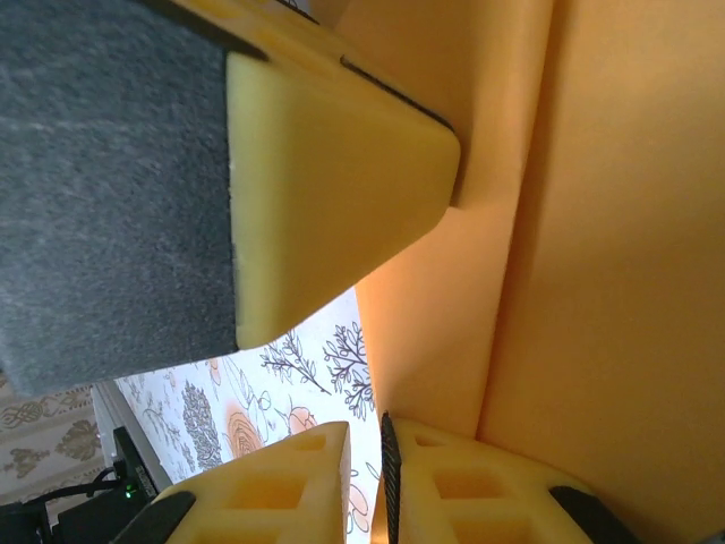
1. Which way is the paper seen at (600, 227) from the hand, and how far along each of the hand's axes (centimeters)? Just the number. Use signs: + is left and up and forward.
[-2.9, +5.3, -1.5]
